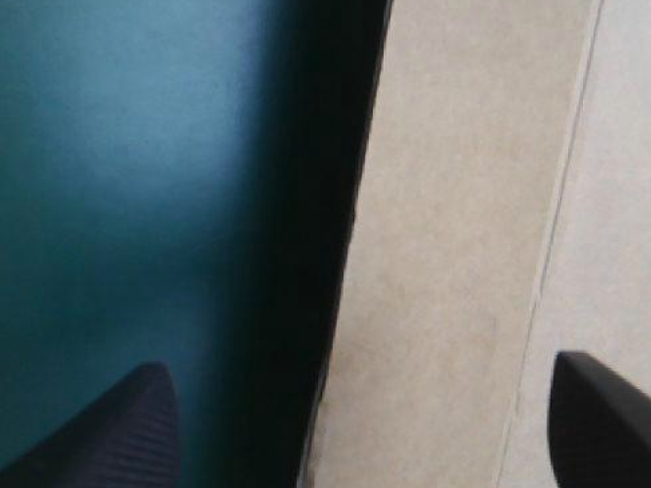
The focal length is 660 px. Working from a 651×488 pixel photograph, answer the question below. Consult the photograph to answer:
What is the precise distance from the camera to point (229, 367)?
0.177 metres

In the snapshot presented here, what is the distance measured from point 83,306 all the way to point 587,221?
16.0cm

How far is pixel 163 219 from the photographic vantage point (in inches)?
6.46

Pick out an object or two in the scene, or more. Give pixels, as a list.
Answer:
- board [444,278]

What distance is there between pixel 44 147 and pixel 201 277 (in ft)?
0.154

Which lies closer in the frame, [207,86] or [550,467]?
[207,86]

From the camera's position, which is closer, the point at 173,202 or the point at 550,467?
the point at 173,202

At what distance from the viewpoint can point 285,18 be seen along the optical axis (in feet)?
0.549

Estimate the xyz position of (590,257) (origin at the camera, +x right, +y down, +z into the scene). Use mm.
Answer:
(91, 5, 225)

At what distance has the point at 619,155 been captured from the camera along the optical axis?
0.222 metres

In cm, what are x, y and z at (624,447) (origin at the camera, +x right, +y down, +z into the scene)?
(4.1, 2.8, 8.9)

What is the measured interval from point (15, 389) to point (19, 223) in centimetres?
3.9

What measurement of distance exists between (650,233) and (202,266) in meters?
0.162

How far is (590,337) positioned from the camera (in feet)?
0.757

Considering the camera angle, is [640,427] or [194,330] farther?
[194,330]

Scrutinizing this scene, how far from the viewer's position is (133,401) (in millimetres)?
101

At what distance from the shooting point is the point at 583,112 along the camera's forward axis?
0.697ft

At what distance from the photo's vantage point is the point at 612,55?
213 millimetres
